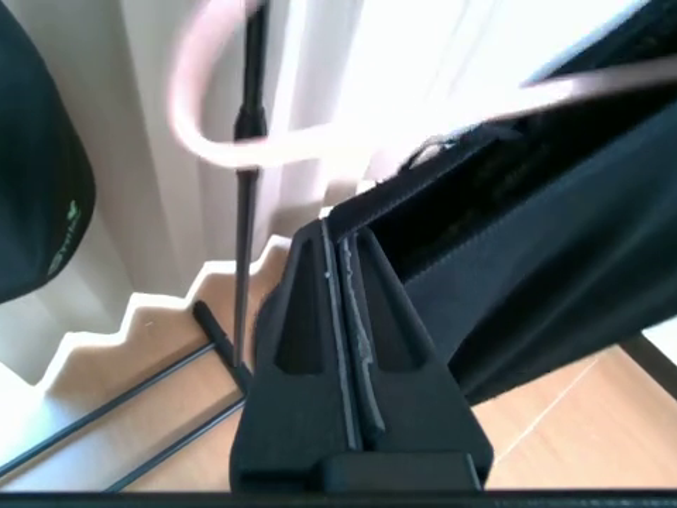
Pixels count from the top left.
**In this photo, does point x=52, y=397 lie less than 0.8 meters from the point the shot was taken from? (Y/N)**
N

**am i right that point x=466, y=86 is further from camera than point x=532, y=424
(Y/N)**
N

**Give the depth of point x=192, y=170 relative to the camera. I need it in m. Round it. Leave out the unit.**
0.8

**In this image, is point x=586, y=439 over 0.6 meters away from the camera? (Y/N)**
Y

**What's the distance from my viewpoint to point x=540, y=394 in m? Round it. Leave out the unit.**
1.3

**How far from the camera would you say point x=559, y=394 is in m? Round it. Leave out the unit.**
1.3

